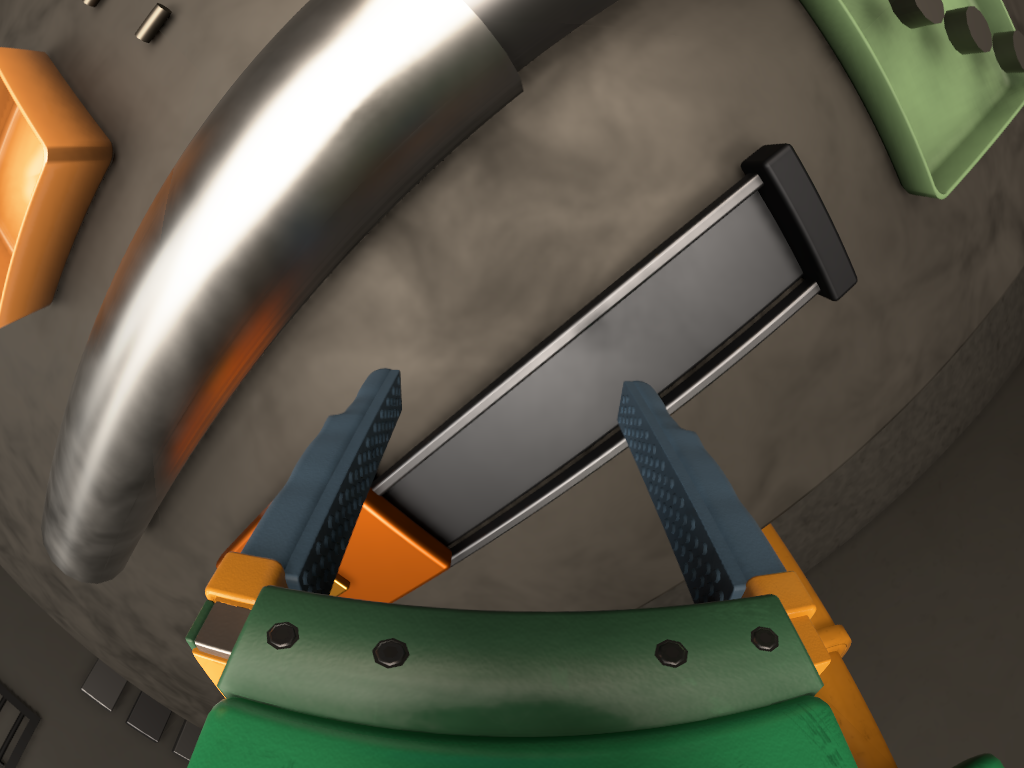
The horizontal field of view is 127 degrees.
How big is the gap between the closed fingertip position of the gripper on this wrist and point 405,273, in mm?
83

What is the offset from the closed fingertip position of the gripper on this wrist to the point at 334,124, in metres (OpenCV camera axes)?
(-0.050, -0.078, -0.058)

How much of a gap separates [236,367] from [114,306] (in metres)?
0.06

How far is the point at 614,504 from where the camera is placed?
0.859 feet

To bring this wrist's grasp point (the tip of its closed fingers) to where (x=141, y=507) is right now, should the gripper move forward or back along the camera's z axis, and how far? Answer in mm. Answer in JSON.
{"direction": "forward", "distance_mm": 22}

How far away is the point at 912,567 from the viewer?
1.16 meters

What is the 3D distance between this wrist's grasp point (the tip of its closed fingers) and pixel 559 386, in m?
0.06

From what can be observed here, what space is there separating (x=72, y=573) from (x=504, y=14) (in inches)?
15.75

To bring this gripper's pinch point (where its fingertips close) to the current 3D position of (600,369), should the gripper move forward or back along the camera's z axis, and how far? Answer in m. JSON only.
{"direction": "forward", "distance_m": 0.049}

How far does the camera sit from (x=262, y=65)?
0.10m

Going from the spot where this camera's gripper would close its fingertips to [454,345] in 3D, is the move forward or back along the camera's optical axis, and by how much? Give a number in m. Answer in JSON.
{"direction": "forward", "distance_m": 0.052}

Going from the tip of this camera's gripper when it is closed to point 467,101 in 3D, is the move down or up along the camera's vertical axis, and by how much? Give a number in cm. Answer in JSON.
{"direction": "up", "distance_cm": 9.1}

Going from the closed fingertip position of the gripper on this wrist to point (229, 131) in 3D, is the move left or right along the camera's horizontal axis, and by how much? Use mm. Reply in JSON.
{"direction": "left", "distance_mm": 86}

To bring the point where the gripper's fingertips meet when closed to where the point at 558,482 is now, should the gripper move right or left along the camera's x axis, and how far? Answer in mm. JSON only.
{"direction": "right", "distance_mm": 24}

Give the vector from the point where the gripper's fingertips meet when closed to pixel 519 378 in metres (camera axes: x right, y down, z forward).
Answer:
(0.003, -0.007, 0.040)

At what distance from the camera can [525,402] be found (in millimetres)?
224

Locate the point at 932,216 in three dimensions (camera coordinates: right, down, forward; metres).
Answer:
(0.261, -0.104, 0.188)

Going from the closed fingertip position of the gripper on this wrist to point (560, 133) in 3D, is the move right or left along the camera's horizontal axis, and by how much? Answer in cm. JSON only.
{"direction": "right", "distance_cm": 2.1}

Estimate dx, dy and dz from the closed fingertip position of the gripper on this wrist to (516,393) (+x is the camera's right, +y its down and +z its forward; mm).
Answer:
(2, 0, 54)

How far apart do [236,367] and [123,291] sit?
0.06 meters
